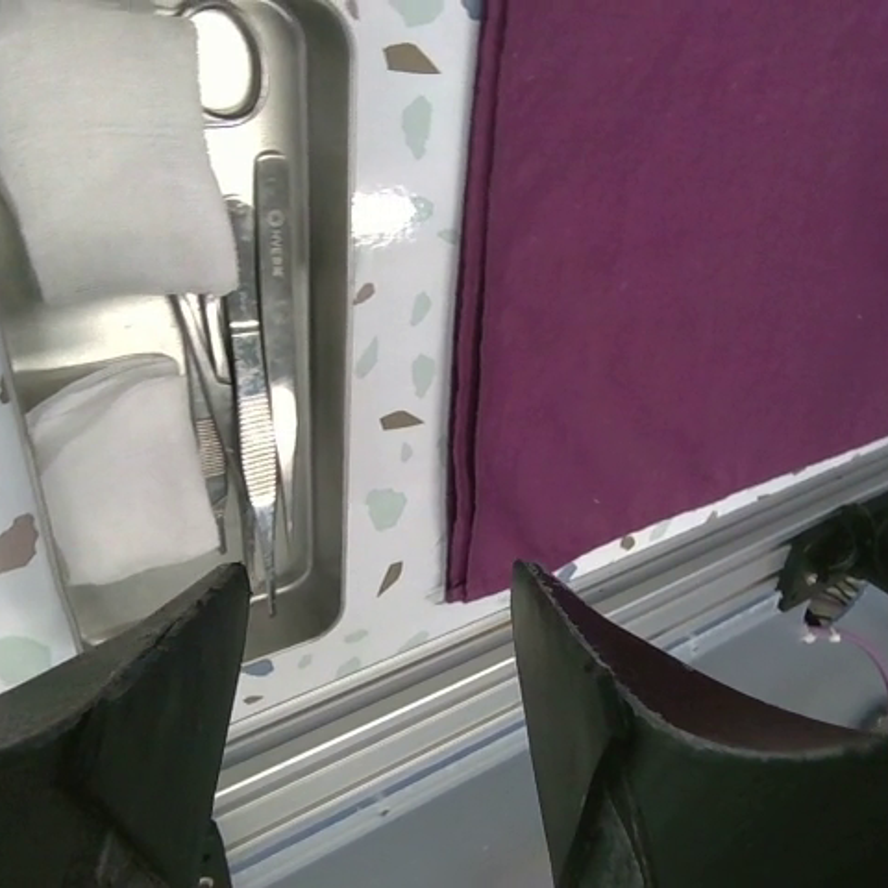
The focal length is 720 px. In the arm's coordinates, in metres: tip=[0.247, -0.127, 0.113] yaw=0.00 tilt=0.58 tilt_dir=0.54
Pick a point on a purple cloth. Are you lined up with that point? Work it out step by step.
Purple cloth: at (724, 193)
Where the gripper would land: (240, 387)
Error right in the picture: about 0.209 m
Error up in the picture: about 0.035 m
Picture right, in the arm's axes = (cos(yaw), sin(yaw)) = (cos(0.00), sin(0.00)) = (1.000, 0.000)
Picture up, in the arm's axes = (-sin(yaw), cos(yaw)) = (0.000, 1.000)
Move = error right * picture right + error up * picture up = 0.209 * (1.000, 0.000) + 0.035 * (0.000, 1.000) = (0.209, 0.035) m
Goal = tip + move = (0.247, -0.127) + (0.209, 0.035) = (0.456, -0.092) m
Length of the move = sqrt(0.209^2 + 0.035^2) = 0.212 m
Lined up (within 0.02 m)? 0.212 >= 0.02, so no
